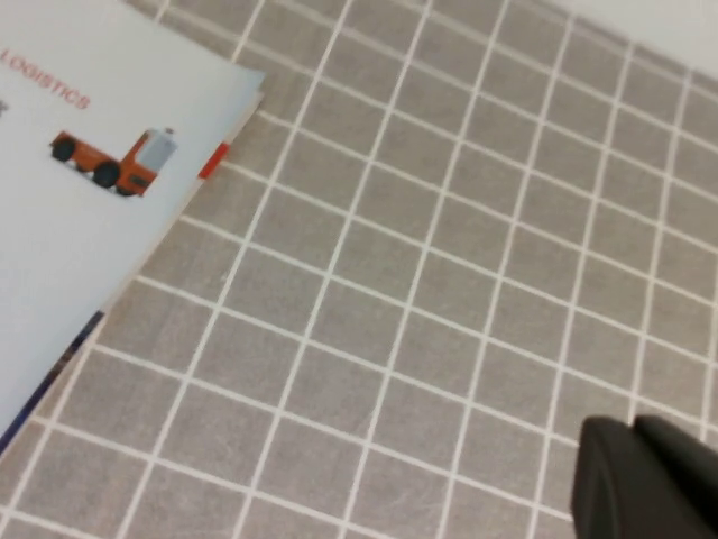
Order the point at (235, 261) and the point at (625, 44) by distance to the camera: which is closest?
In the comparison between the point at (235, 261) and the point at (625, 44), the closer to the camera is the point at (235, 261).

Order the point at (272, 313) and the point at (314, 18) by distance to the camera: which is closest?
In the comparison between the point at (272, 313) and the point at (314, 18), the closer to the camera is the point at (272, 313).

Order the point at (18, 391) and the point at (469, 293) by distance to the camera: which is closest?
In the comparison between the point at (18, 391) and the point at (469, 293), the closer to the camera is the point at (18, 391).

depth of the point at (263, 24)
From the lens, the point at (263, 24) is about 15.9 inches away.

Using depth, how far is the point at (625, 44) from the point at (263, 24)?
The segment joining the point at (625, 44) and the point at (263, 24) has a length of 10.0 inches.

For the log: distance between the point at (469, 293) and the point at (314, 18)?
The vector from the point at (469, 293) to the point at (314, 18) has a length of 7.5 inches.

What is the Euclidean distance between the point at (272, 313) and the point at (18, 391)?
The estimated distance from the point at (18, 391) to the point at (272, 313) is 4.7 inches.

